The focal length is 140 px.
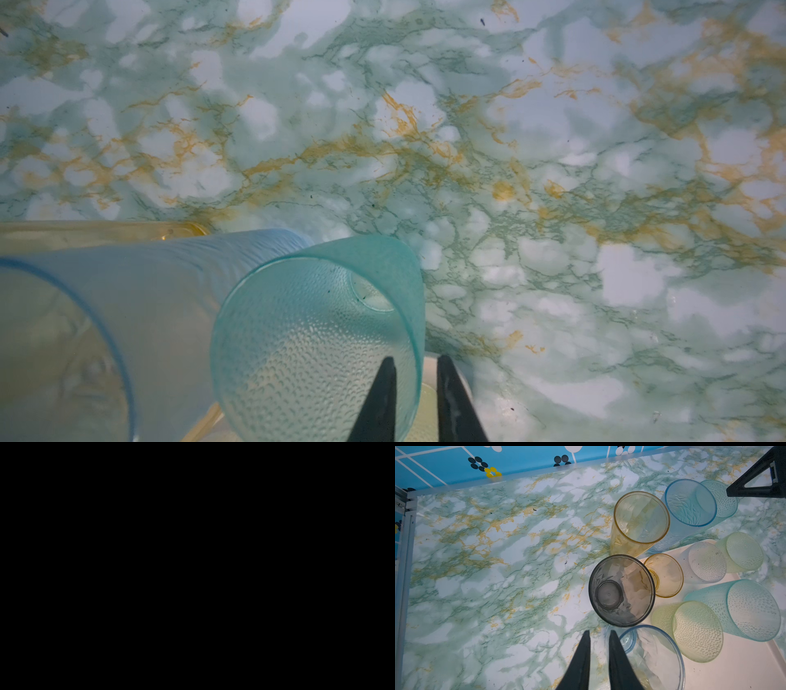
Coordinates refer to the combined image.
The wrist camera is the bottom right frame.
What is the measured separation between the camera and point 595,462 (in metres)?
0.412

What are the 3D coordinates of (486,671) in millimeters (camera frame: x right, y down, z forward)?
(-208, 193, 252)

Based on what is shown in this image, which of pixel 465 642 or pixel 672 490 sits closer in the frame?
pixel 672 490

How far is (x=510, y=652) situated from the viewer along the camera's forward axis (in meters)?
0.263

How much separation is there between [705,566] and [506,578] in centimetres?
39.8

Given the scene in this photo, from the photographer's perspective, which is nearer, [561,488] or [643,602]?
[643,602]

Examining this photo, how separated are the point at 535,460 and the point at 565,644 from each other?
0.453 metres

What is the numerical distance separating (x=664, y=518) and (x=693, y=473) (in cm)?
33.6

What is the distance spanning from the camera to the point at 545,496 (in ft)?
1.189

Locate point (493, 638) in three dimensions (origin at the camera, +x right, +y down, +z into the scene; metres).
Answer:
(-0.207, 0.146, 0.267)

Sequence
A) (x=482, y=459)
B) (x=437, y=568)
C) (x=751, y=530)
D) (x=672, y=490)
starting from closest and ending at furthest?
(x=672, y=490) < (x=437, y=568) < (x=482, y=459) < (x=751, y=530)

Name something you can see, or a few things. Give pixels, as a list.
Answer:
- blue-grey glass [655,657]

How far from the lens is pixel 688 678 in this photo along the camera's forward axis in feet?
0.872

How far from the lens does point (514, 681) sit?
251 mm

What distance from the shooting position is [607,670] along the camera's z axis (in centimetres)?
26.5

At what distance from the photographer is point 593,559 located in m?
0.324

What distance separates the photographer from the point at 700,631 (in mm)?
199

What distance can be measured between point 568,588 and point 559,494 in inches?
9.33
